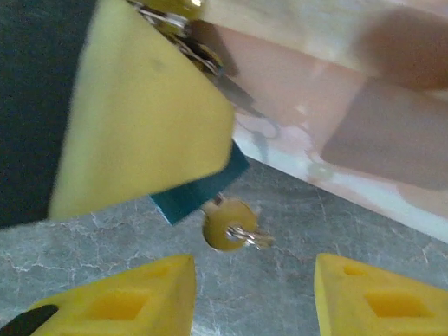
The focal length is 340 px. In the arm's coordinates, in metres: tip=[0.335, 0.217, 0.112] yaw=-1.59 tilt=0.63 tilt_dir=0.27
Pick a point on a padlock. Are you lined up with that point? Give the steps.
Padlock: pixel (200, 190)
Where the gripper would land if lowered straight down: (290, 232)
Gap right in the image ≈ -0.011 m
Gap up in the image ≈ 0.022 m
Image right, in the arm's axes = (cos(yaw), sin(yaw)) = (cos(-1.59), sin(-1.59)) = (-0.019, -1.000)
Image up, in the arm's axes = (-sin(yaw), cos(yaw)) = (1.000, -0.019)
Move = gap right × image right + gap up × image up = -0.011 × (-0.019, -1.000) + 0.022 × (1.000, -0.019) = (0.022, 0.011) m
Target = tip + move = (0.335, 0.217) + (0.022, 0.011) = (0.357, 0.228) m
Length of the move = √(0.022² + 0.011²) = 0.025 m
Lined up (within 0.02 m)? 0.025 ≥ 0.02, so no
